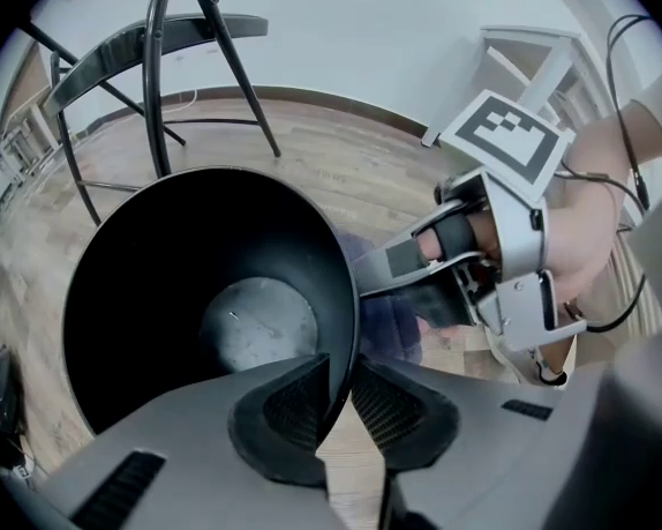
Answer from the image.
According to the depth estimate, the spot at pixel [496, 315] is 3.1 inches from the camera.
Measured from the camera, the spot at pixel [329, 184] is 19.8 inches away.
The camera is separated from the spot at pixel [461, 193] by 3.0 inches.
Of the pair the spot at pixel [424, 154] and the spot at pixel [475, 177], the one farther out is the spot at pixel [424, 154].
